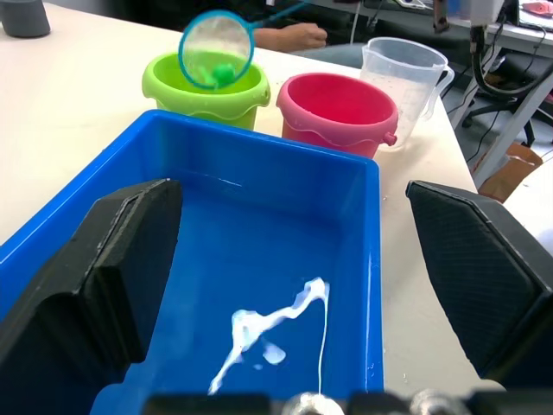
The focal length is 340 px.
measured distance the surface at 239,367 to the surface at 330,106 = 279mm
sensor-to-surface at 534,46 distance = 918mm
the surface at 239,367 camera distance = 200mm
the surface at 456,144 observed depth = 484mm
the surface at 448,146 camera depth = 478mm
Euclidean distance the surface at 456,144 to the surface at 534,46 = 715mm
